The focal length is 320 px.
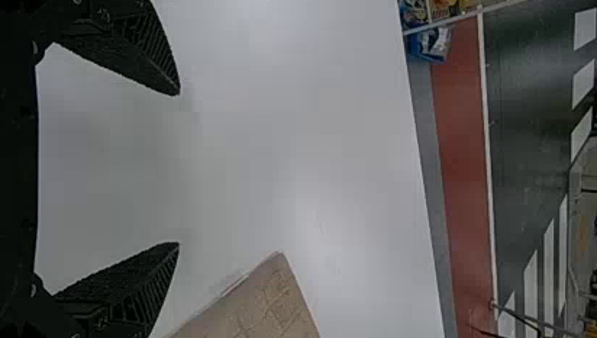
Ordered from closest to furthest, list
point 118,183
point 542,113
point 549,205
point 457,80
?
point 118,183 → point 457,80 → point 542,113 → point 549,205

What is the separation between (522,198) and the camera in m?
3.605

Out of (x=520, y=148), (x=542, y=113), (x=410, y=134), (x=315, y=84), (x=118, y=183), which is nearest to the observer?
(x=118, y=183)

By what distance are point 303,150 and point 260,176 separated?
54 millimetres

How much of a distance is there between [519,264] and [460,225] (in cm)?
197.5

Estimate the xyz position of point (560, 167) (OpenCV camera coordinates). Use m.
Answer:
(4.098, -0.022, 4.828)

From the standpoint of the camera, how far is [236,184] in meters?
0.259

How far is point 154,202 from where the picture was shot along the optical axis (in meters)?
0.218

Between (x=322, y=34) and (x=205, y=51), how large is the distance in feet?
0.420

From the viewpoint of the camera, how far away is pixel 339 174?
33.9 centimetres

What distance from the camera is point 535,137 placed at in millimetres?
3791

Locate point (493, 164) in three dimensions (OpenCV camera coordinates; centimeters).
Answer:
(182.2, -4.1, 289.7)

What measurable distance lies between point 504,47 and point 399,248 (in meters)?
3.310

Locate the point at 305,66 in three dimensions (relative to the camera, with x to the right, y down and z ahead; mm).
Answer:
(6, -98, 298)

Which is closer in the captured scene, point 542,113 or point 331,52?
point 331,52

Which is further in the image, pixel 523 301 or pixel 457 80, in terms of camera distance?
pixel 523 301

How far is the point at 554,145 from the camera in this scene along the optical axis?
4492mm

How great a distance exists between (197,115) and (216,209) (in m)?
0.075

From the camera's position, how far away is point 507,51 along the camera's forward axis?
2967 millimetres

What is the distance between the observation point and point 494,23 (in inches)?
106.53

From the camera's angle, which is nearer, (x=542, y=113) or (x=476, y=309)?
(x=476, y=309)

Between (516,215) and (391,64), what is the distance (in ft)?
13.009

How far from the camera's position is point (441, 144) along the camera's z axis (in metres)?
2.180
